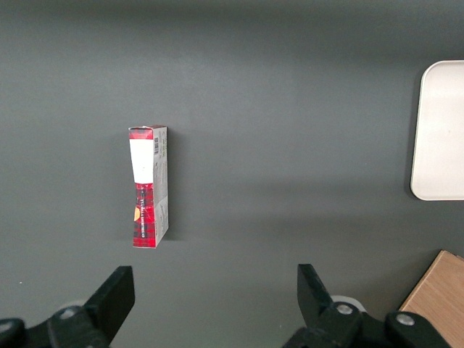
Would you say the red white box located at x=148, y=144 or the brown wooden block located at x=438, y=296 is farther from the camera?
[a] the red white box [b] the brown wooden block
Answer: b
